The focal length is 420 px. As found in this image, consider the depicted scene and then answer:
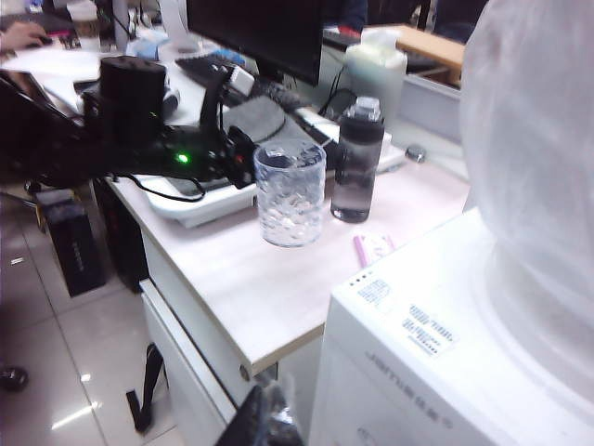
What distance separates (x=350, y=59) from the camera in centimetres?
103.5

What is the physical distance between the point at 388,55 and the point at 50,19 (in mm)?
1323

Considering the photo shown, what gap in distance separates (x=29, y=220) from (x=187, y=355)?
1612mm

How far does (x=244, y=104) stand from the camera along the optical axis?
34.34 inches

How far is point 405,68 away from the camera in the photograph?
104.5cm

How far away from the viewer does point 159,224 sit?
0.699 m

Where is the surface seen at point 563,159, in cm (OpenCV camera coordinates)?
(11.1, -2.7, 18.1)

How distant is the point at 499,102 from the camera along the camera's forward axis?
219 mm

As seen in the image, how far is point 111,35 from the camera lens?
4.819ft

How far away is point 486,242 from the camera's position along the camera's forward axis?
14.03 inches

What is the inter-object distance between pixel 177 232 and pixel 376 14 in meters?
1.930

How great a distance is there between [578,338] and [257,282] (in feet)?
1.378

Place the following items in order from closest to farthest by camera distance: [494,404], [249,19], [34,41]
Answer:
[494,404], [249,19], [34,41]

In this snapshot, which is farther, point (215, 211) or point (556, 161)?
point (215, 211)

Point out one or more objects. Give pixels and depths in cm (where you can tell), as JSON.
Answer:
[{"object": "mug", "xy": [289, 191], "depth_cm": 47.2}, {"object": "big clear water bottle", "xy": [537, 185]}, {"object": "desk", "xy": [241, 287], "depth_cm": 59.2}, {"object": "dispenser", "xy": [435, 334], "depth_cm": 27.4}, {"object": "monitor", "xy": [251, 32], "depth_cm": 101.3}]

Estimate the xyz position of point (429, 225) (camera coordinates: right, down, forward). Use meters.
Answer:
(0.226, 0.007, 0.752)

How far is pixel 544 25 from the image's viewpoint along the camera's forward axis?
18.7 cm

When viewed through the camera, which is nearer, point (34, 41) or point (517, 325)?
point (517, 325)
